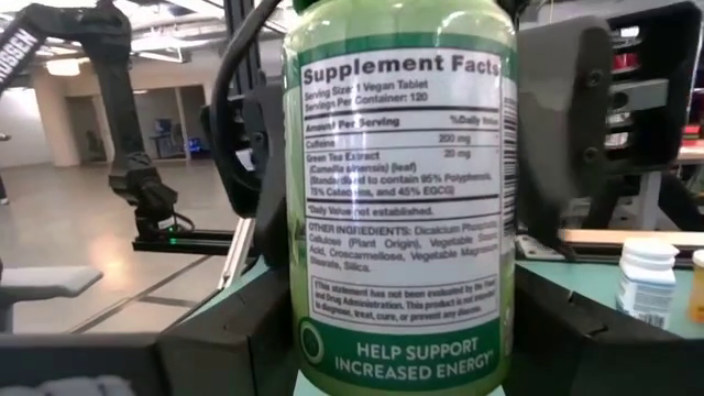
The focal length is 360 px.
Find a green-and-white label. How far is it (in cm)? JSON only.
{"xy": [402, 187], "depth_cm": 6.3}
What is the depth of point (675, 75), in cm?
12.1
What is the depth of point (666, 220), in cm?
252.4
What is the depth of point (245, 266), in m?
0.533
